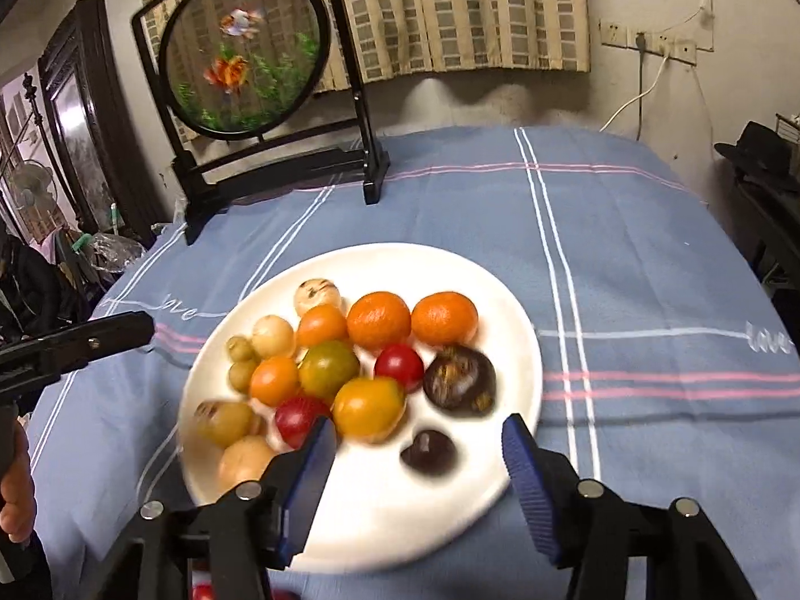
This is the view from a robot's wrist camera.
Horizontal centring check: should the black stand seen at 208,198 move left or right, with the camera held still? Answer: right
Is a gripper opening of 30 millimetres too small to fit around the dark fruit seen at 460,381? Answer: Yep
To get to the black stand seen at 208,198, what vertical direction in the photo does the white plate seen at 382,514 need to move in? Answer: up
